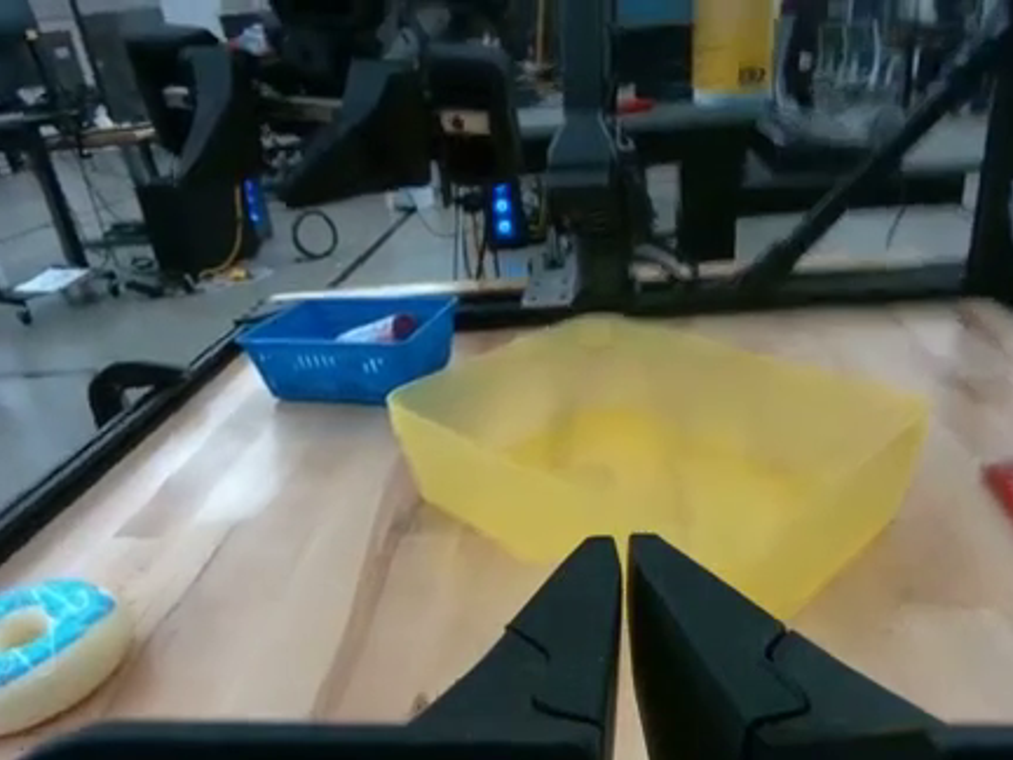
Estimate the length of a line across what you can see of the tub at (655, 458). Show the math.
Physical span ≈ 29.0 cm
Edges: (393, 396), (896, 509)
Span in pixels = sqrt((896 - 393)^2 + (509 - 396)^2) = 516 px
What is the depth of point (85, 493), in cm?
50.7
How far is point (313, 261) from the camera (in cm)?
384.2
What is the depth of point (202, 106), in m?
0.332
